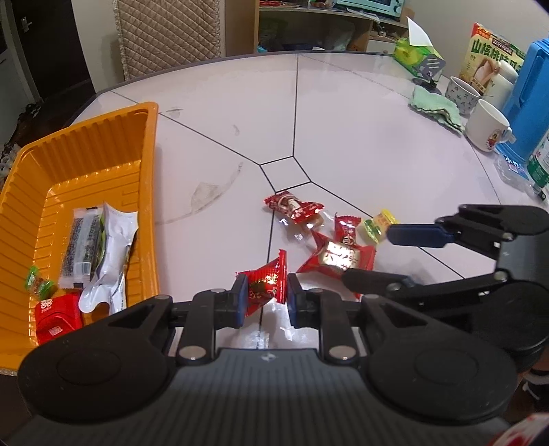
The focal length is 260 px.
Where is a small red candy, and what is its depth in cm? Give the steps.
Location: (283, 202)
Opposite edges: (267, 197), (316, 216)
Apparent span = sqrt((316 - 267)**2 + (216 - 197)**2) = 53 px
True span ~ 5.2 cm
Distance = focal length * true span / apparent span = 260 * 5.2 / 53 = 25.5 cm
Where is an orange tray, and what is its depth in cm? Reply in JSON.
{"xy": [94, 161], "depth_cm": 26.4}
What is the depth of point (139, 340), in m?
0.060
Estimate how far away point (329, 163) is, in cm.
30.5
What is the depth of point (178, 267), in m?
0.219
